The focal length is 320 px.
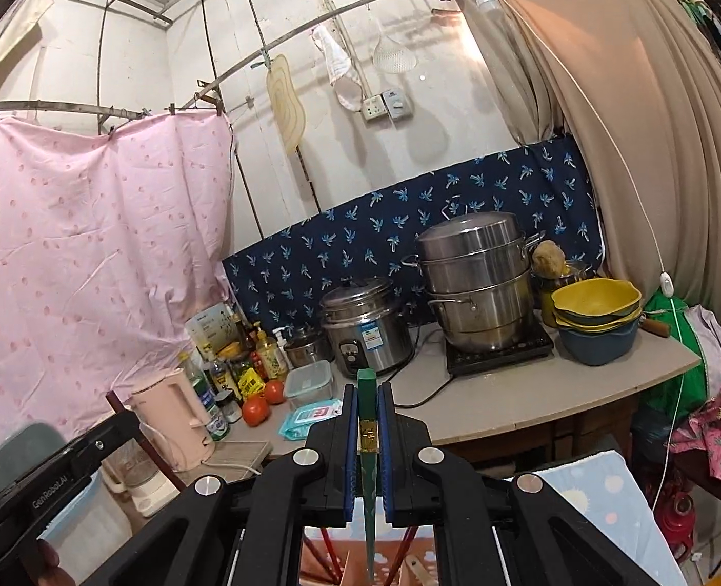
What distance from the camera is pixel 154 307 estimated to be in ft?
3.016

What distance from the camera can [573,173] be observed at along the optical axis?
0.820 metres

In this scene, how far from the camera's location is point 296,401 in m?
0.825

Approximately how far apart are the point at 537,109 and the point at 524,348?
80.9 centimetres

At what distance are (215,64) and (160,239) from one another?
954 millimetres

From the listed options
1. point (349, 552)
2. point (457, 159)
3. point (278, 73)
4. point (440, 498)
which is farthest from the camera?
point (457, 159)

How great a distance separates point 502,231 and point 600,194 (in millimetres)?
465

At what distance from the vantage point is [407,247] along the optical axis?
107.5 cm

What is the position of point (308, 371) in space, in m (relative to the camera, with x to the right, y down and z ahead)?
(-0.160, 0.241, 0.953)

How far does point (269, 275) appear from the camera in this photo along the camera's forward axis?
124.1 cm

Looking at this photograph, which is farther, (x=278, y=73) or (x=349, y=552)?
(x=278, y=73)

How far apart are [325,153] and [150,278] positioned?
80.3cm

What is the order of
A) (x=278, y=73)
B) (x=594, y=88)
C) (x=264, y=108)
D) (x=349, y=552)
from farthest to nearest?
(x=264, y=108) → (x=278, y=73) → (x=594, y=88) → (x=349, y=552)

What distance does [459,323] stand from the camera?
74.4 cm

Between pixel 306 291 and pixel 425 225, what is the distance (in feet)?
1.707

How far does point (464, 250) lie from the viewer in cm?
68.8

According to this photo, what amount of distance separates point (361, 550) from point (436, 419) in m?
0.398

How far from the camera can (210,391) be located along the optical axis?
0.924m

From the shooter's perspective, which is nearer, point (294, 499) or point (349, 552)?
point (294, 499)

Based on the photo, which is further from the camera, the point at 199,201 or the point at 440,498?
the point at 199,201

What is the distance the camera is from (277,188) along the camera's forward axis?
4.093 feet

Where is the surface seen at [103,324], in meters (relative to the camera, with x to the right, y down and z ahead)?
(-0.728, 0.071, 0.679)

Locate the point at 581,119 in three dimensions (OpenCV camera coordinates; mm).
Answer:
(673, -555, 698)
